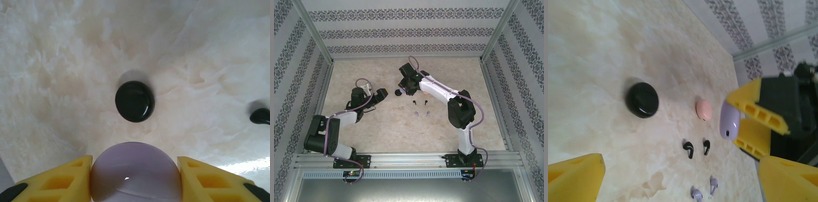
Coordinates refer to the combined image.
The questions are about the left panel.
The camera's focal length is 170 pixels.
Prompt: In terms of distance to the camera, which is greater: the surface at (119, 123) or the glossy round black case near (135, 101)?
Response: the surface at (119, 123)

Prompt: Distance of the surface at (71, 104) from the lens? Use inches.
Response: 10.5 in

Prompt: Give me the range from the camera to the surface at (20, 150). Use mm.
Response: 399 mm

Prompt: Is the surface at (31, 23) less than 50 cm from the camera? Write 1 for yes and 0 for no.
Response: 1

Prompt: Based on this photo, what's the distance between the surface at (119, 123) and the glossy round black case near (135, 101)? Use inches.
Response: 2.3 in

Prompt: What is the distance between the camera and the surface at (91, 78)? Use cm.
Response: 23.1 cm

